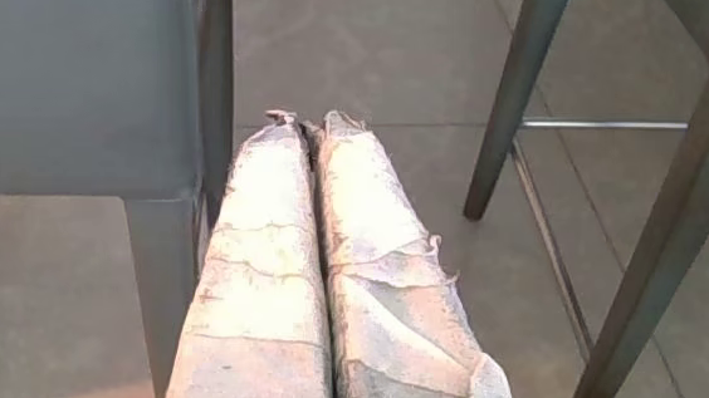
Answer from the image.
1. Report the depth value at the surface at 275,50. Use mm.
Its depth is about 1445 mm.
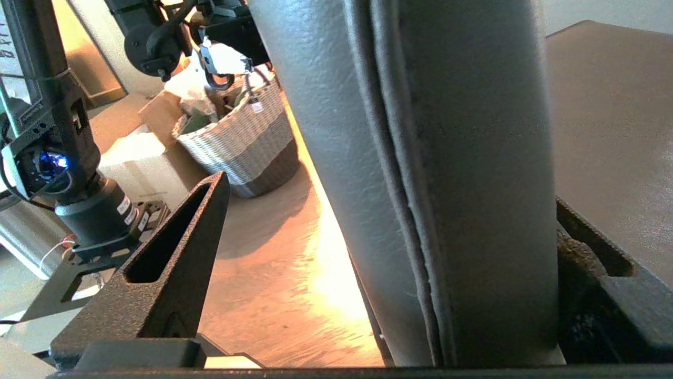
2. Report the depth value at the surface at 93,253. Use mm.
Its depth is about 481 mm.
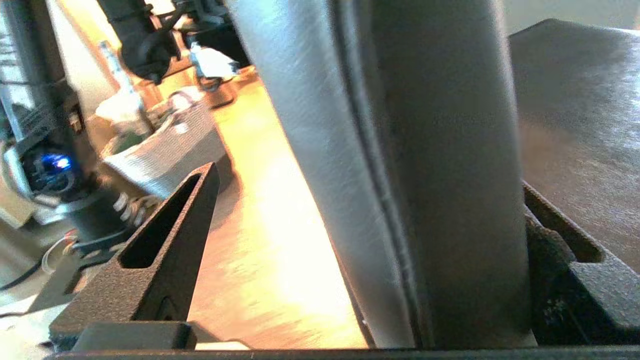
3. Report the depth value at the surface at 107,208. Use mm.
Its depth is about 449 mm.
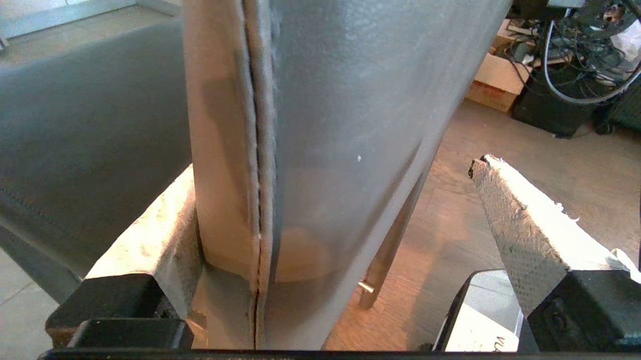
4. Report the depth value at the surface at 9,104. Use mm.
Its depth is about 285 mm.
